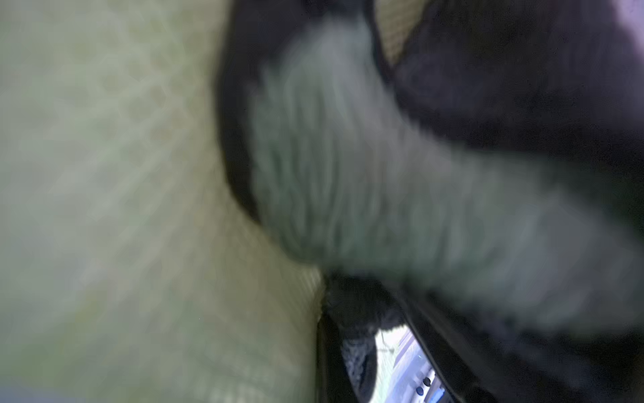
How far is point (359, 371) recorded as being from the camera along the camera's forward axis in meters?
0.092

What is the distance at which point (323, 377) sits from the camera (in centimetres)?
6.6
